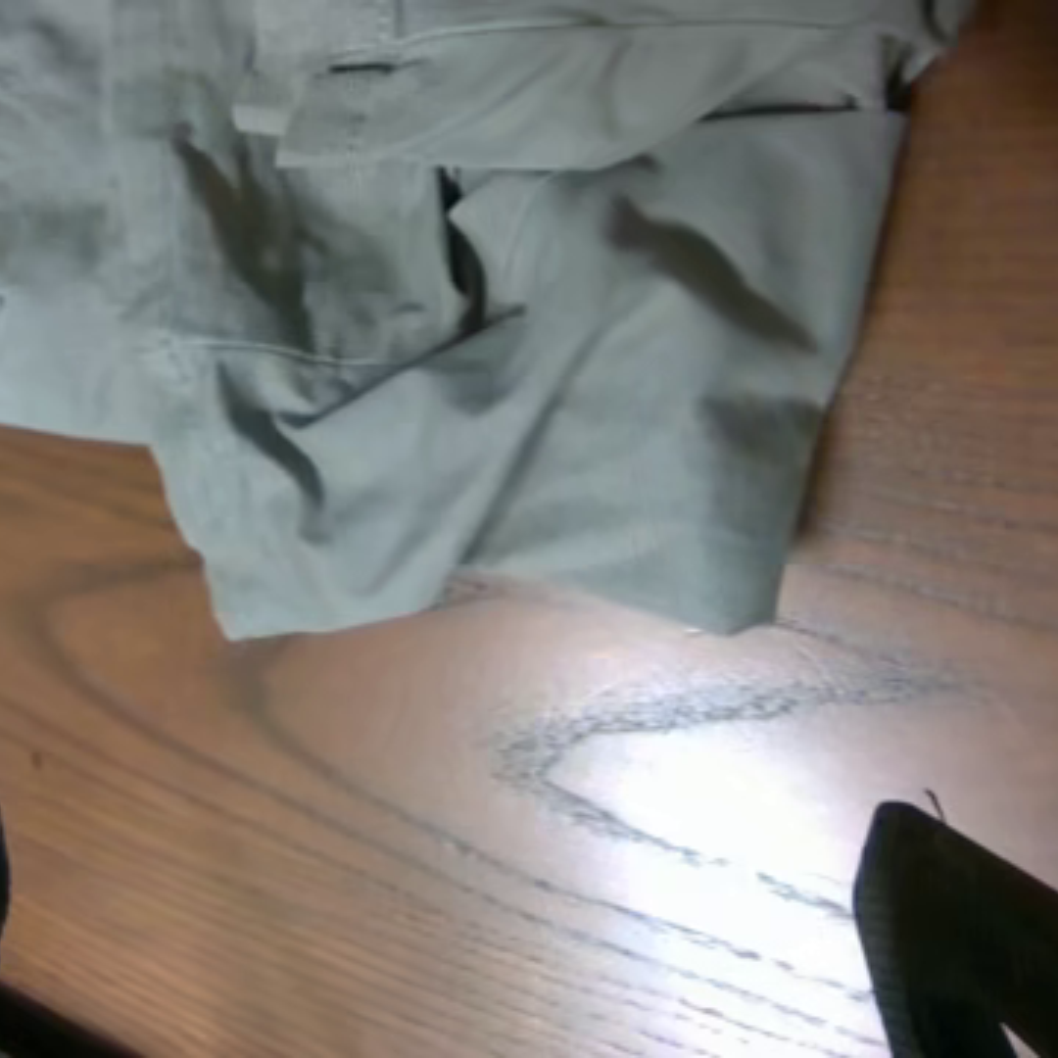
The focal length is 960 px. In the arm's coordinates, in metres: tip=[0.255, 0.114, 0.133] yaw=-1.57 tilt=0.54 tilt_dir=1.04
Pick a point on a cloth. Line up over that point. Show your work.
Cloth: pixel (418, 254)
Where the gripper would land: (686, 619)
Gap right in the picture ~ -0.062 m
Gap up in the picture ~ 0.074 m
Picture right, in the arm's axes = (cos(yaw), sin(yaw)) = (cos(-1.57), sin(-1.57)) = (0.001, -1.000)
Picture up, in the arm's axes = (-sin(yaw), cos(yaw)) = (1.000, 0.001)
Move = gap right * picture right + gap up * picture up = -0.062 * (0.001, -1.000) + 0.074 * (1.000, 0.001) = (0.074, 0.062) m
Goal = tip + move = (0.255, 0.114) + (0.074, 0.062) = (0.329, 0.176) m
Distance to move = sqrt(0.074**2 + 0.062**2) = 0.097 m
Lined up before moving (within 0.02 m)? 0.097 >= 0.02, so no
